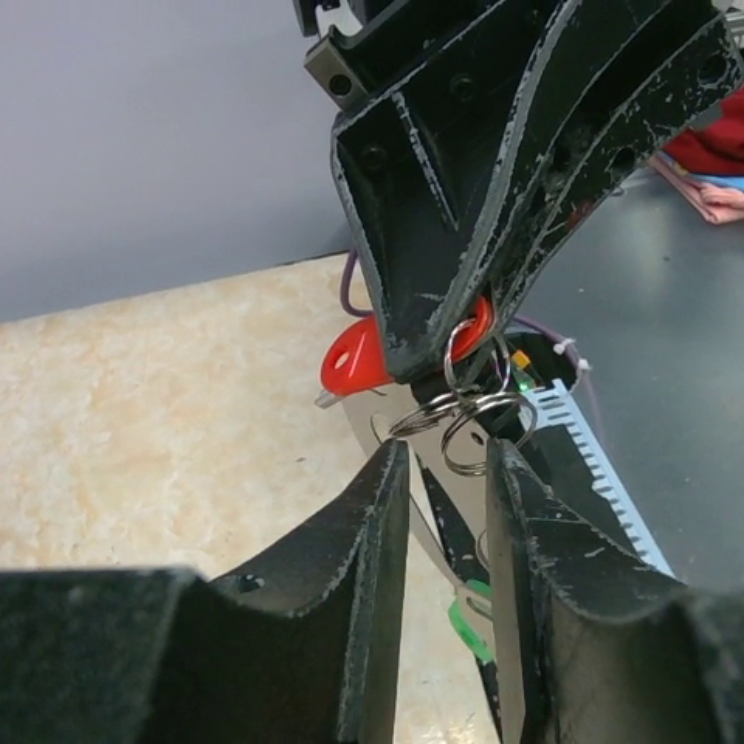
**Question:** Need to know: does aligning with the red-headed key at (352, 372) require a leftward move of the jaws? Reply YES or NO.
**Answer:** YES

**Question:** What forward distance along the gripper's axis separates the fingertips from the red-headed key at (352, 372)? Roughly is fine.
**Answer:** Something like 0.02m.

